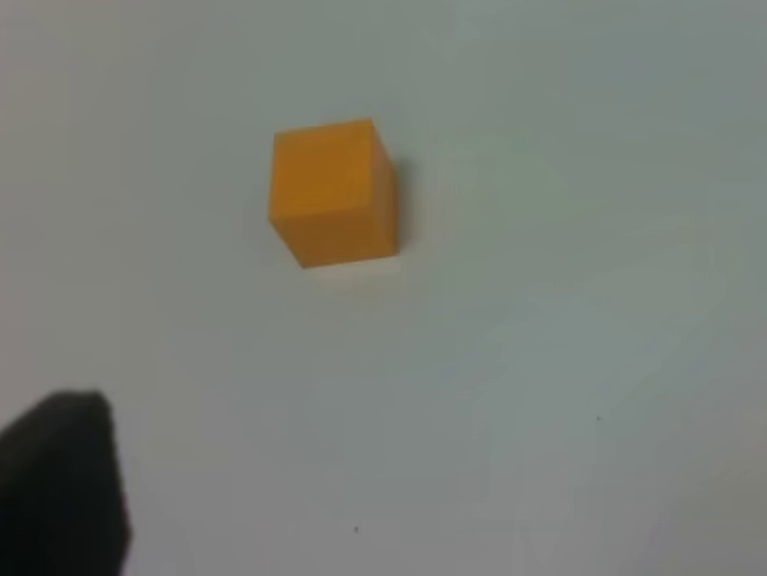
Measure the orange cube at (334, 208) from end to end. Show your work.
Actual size ~ 4.8 cm
Edge pixels: (323, 124), (342, 262)
Size in the image = sqrt((342 - 323)**2 + (262 - 124)**2) = 139 px
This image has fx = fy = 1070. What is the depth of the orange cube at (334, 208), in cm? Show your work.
Distance = focal length * actual size / size in the image = 1070 * 4.8 / 139 = 36.9 cm
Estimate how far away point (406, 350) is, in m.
0.35
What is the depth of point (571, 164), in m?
0.38
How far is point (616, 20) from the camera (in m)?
0.42
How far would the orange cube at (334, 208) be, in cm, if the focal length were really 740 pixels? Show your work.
Distance = focal length * actual size / size in the image = 740 * 4.8 / 139 = 25.6 cm
